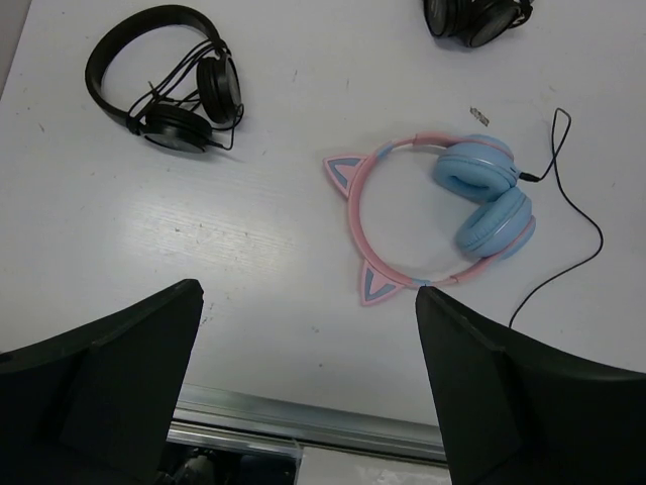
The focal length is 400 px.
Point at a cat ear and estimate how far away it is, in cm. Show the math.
Location: (341, 167)
Edge pixels: (324, 162), (353, 175)
Size in pixels = sqrt((353 - 324)^2 + (175 - 162)^2) = 32 px
Actual size: about 3.8 cm
Distance from the camera = focal length * actual size / size in pixels = 400 * 3.8 / 32 = 47.5 cm
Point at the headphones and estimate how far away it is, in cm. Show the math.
Location: (476, 20)
Edge pixels: (427, 23), (523, 23)
Size in pixels = 523 - 427 = 96 px
Actual size: about 11.9 cm
Distance from the camera = focal length * actual size / size in pixels = 400 * 11.9 / 96 = 49.6 cm
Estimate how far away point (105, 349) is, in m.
0.085
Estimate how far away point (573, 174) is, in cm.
51.6
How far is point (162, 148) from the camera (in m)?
0.445
